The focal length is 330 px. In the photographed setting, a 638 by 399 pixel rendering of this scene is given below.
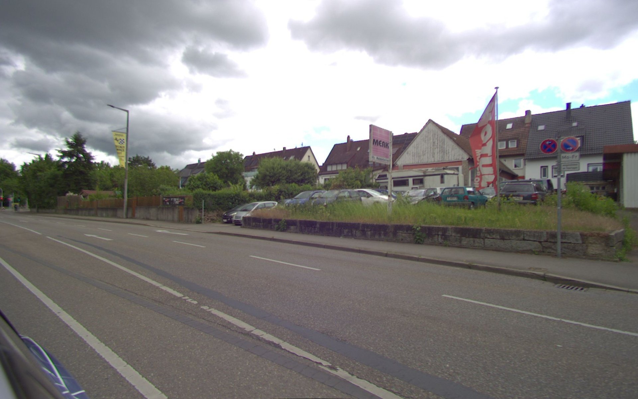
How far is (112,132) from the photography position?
111ft

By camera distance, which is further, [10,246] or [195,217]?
[195,217]

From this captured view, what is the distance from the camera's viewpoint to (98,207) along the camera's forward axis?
41.2 metres

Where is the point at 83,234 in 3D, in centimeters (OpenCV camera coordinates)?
(-1278, 192, 1836)

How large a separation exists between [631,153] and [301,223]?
22294mm

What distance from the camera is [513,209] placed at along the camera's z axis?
518 inches

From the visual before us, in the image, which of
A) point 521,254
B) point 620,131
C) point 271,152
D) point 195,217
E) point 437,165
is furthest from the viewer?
point 271,152

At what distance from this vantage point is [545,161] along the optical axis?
1543 inches

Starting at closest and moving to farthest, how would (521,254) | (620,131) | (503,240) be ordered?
(521,254)
(503,240)
(620,131)

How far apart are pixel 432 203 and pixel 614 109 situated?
3890 cm

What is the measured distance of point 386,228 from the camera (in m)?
12.8

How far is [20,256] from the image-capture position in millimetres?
9977

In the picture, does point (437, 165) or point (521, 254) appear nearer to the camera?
point (521, 254)

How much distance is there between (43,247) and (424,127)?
92.3 feet

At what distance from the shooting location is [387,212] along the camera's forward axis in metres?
13.7

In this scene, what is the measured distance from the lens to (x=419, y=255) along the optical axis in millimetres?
9176

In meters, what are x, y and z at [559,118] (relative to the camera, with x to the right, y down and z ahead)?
(30.53, -9.69, 41.27)

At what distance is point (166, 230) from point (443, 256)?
17.7 metres

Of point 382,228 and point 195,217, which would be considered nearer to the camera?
point 382,228

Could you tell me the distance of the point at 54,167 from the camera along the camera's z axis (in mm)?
63778

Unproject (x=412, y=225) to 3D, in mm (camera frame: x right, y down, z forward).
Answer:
(3607, 955, 12138)

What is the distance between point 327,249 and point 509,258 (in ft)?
17.6

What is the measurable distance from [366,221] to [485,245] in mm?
4653
